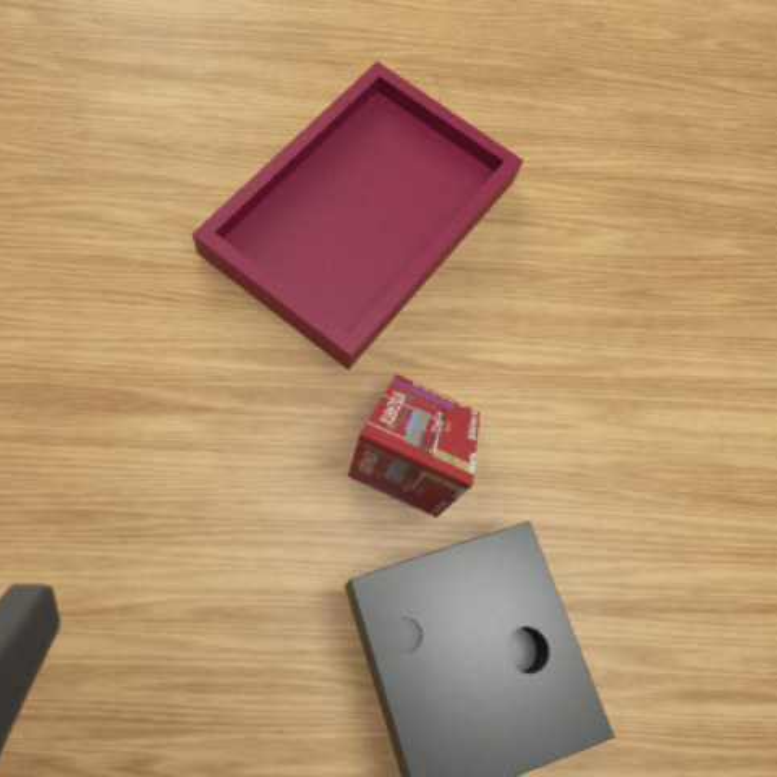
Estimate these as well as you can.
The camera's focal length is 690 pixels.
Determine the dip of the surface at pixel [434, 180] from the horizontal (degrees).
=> 0°
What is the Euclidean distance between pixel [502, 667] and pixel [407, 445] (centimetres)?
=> 10 cm
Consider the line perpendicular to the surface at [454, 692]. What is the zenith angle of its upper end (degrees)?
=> 0°
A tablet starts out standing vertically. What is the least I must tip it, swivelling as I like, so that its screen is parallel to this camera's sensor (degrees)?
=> 69°
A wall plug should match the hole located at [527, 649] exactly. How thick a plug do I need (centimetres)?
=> 2 cm
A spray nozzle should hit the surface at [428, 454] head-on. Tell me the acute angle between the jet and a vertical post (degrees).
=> 51°
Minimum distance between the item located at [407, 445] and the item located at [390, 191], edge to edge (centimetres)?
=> 2 cm
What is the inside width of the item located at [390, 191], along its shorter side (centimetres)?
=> 9 cm
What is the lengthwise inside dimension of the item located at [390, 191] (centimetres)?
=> 14 cm
